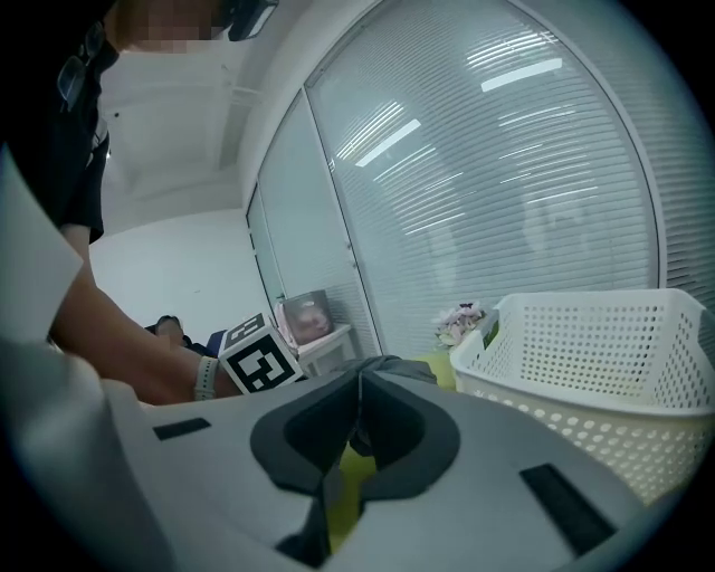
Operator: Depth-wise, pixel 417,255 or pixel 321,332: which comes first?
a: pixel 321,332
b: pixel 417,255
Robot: b
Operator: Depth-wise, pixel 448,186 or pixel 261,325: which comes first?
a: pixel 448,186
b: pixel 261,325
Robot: b
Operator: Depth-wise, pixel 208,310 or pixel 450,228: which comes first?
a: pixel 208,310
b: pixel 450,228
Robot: b
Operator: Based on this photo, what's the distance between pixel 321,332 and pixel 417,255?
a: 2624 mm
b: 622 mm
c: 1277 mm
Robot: b
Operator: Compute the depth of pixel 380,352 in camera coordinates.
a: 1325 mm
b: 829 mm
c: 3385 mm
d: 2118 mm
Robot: b
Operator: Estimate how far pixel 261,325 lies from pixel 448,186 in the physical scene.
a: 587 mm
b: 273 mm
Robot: a
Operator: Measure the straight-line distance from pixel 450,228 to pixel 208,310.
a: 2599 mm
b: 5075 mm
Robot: a
